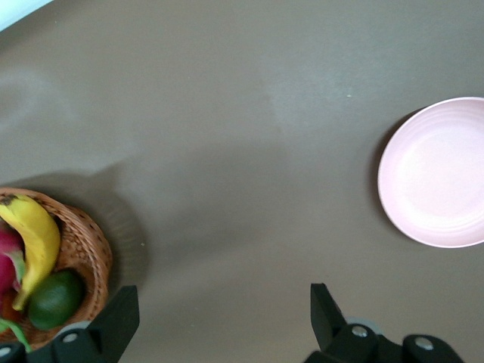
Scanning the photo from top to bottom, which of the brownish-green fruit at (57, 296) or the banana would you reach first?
The banana.
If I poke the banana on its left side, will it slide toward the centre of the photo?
Yes.
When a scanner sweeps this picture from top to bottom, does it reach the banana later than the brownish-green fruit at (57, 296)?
No.
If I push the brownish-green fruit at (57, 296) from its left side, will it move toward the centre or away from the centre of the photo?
Toward the centre.
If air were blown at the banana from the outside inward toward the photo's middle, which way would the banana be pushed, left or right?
Right.
